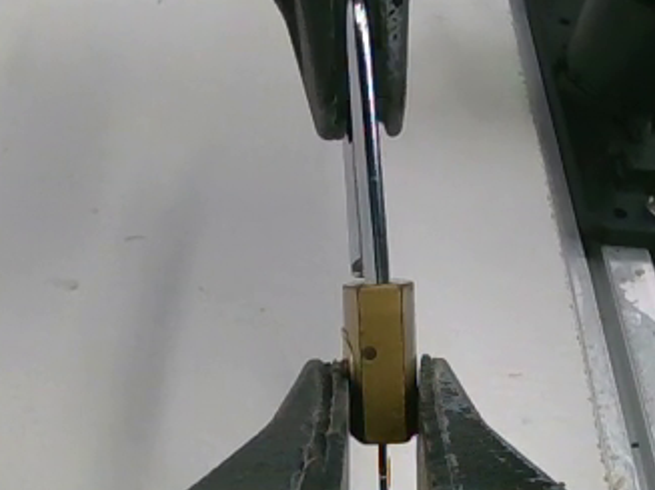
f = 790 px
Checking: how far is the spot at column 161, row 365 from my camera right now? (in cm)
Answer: 26.5
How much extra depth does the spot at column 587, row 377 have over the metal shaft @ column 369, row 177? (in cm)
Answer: 14.4
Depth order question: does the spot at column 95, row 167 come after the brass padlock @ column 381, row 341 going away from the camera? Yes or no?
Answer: yes
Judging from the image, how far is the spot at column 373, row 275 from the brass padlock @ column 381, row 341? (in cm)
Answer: 1.2
